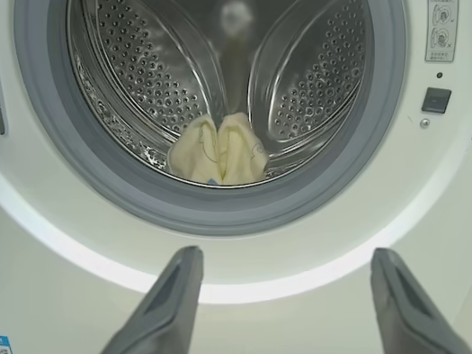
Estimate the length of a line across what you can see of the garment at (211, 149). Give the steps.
Real size ≈ 11.5 cm
Endpoints: (171, 149), (263, 149)
Size in pixels = 263 − 171 = 92 px
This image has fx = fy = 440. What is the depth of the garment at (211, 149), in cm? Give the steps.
Distance from the camera = focal length × real size / size in pixels = 440 × 11.5 / 92 = 55.0 cm
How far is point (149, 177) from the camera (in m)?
0.47
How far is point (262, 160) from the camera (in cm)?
55.9
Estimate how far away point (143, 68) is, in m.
0.49
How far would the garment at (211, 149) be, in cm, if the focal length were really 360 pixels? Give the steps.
Distance from the camera = focal length × real size / size in pixels = 360 × 11.5 / 92 = 45.0 cm
